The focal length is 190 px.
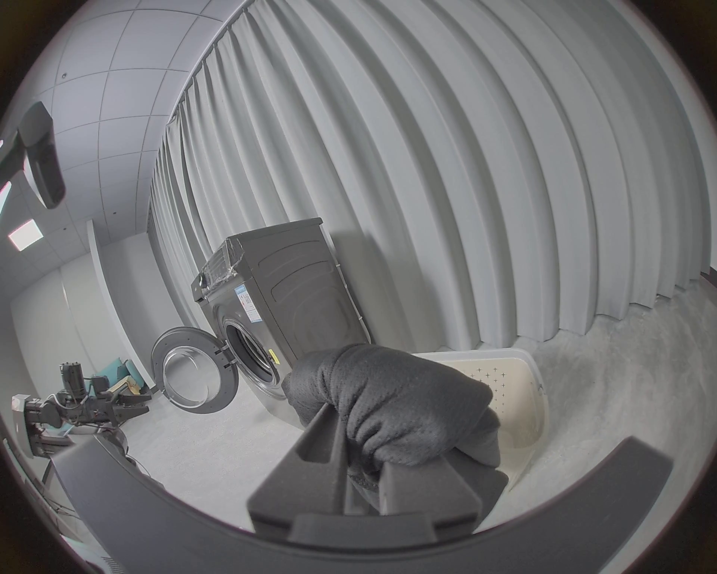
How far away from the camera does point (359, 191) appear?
761 millimetres

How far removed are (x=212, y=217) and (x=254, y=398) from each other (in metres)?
1.439

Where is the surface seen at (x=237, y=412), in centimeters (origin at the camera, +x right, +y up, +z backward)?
(-83.4, -86.0, -104.0)

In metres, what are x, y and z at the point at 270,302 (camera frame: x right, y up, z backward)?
(-0.247, -0.046, -0.509)

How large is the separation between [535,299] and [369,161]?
91.6 cm

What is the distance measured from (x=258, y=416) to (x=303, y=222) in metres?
1.144

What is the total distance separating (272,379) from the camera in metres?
0.722

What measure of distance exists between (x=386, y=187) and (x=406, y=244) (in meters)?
0.266

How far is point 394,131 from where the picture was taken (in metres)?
0.617

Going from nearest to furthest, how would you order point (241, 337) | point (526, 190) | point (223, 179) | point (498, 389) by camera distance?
point (498, 389), point (526, 190), point (241, 337), point (223, 179)

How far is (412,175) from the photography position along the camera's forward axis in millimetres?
667

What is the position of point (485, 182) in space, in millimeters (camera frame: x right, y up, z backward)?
(465, 383, -589)

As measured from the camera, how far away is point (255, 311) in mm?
484

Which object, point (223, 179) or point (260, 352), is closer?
point (260, 352)

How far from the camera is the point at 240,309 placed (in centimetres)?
52.8

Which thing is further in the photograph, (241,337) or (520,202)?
(241,337)

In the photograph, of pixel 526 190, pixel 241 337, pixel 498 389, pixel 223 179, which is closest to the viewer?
pixel 498 389

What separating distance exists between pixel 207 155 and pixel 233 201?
505 millimetres

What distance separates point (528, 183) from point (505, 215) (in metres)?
0.151

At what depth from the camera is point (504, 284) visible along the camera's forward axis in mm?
677

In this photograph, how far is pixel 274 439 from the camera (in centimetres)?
76.3

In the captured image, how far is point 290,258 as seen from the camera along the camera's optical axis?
1.977 ft
